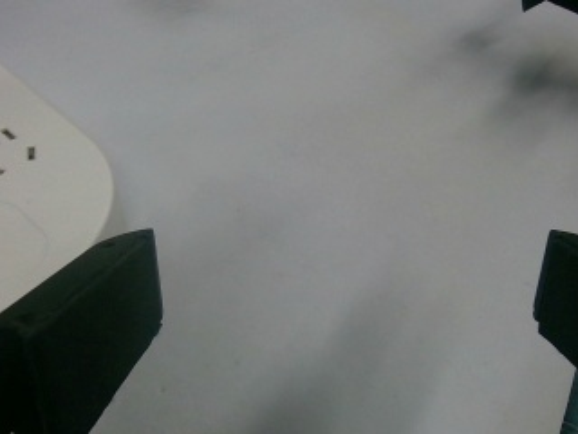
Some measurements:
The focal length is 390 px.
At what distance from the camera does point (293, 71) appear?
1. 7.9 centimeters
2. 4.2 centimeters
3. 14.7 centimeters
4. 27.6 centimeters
4
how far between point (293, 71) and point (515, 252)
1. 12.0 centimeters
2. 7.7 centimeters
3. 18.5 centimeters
3
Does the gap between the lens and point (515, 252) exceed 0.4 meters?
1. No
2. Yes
1
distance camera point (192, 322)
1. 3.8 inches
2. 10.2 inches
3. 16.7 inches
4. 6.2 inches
4
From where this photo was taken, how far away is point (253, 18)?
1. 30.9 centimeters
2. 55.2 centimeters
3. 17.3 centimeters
1
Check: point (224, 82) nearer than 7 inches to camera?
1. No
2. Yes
1
